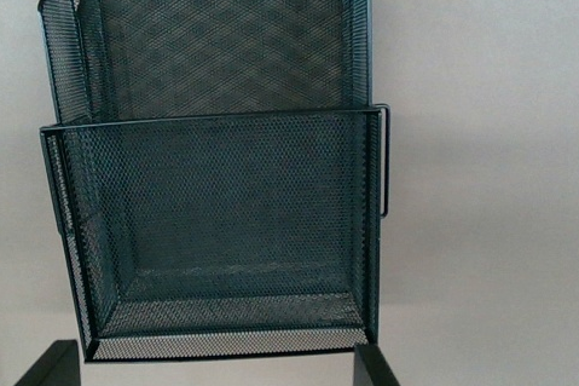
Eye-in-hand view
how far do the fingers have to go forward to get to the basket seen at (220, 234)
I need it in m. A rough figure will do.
0.35
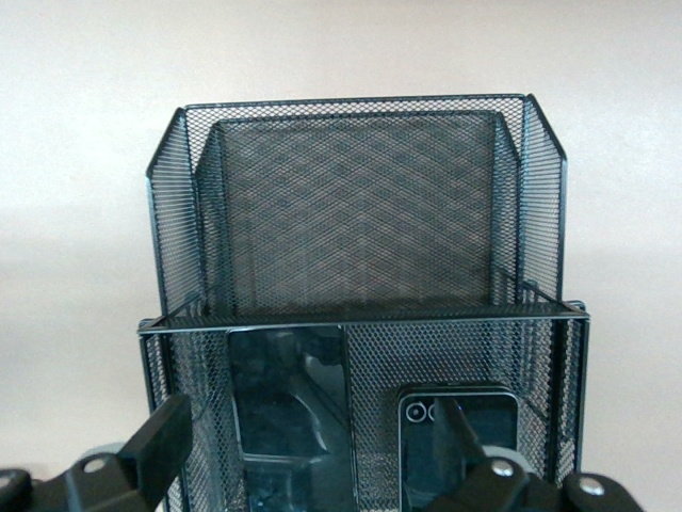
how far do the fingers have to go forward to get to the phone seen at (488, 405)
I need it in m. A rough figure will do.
0.07
